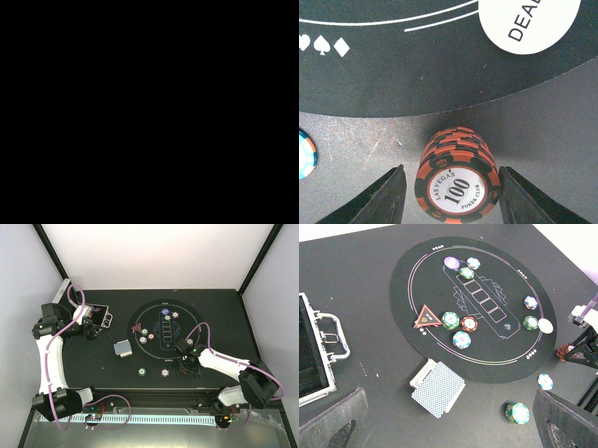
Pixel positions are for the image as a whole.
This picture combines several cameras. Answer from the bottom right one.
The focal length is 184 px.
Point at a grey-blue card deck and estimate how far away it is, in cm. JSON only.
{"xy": [438, 388], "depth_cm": 33.8}
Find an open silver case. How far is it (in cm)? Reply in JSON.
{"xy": [317, 354], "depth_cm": 31.2}
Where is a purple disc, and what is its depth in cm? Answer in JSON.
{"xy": [451, 262], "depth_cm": 53.8}
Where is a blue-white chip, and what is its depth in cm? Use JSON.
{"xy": [545, 381], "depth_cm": 44.3}
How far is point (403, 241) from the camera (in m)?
0.53
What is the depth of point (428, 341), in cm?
41.2
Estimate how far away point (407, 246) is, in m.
0.53
